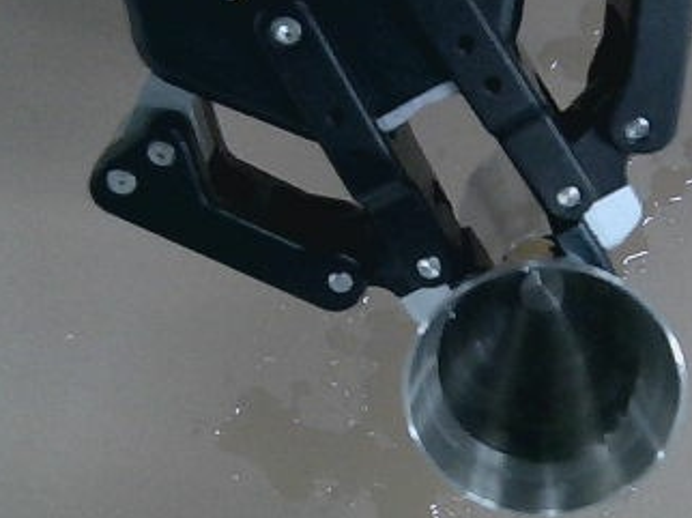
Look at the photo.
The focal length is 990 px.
Operator: Please report the distance between the lens and the metal cup at (542, 387).
Robot: around 0.194 m
Operator: Width across the metal cup at (542, 387), please.
Robot: around 0.048 m
